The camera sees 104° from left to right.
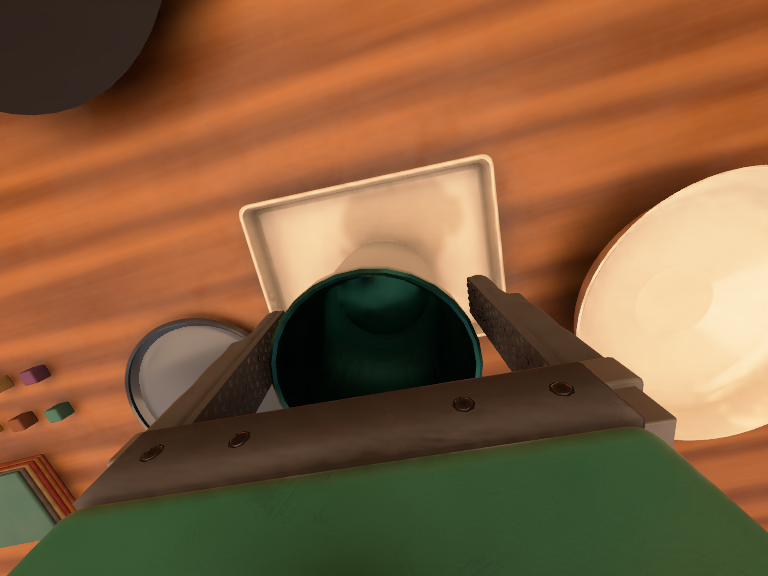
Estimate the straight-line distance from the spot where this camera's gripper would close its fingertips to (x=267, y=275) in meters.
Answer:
0.151

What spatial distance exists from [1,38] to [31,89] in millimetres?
34

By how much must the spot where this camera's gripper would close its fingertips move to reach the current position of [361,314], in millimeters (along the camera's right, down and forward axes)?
(-17, 10, 94)

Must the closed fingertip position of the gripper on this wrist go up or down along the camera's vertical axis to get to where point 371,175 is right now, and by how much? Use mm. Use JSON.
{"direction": "up", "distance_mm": 118}

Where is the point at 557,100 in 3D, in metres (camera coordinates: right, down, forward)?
(0.148, -0.160, 0.259)

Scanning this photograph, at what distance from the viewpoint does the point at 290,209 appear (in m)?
0.285

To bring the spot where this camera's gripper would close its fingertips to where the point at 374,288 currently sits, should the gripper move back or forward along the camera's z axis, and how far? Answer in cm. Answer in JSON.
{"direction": "forward", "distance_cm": 8.7}

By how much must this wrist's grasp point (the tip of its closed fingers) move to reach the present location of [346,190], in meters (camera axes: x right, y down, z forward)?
(-0.030, -0.103, 0.089)

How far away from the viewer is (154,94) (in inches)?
10.44

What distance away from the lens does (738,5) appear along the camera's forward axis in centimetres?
23.8

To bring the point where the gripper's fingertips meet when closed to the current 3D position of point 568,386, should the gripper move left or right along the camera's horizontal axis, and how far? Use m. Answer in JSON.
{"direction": "right", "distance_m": 0.043}

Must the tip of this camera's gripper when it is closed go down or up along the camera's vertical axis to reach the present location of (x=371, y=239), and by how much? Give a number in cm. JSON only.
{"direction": "up", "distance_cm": 6.1}

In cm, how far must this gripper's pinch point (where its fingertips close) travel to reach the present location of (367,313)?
9.5

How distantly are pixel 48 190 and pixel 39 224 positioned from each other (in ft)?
0.122

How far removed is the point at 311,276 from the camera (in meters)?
0.302

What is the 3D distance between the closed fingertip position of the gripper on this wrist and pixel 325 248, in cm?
13.2

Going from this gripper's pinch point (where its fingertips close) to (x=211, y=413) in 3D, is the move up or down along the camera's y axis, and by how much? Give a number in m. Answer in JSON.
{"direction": "down", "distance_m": 0.029}

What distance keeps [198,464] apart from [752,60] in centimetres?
44.6

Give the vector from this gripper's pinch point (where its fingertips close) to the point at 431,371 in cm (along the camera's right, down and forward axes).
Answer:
(3.4, 3.8, 0.6)

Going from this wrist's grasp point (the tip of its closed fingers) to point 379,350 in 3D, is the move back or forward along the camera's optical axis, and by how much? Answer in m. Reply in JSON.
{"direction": "forward", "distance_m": 0.068}
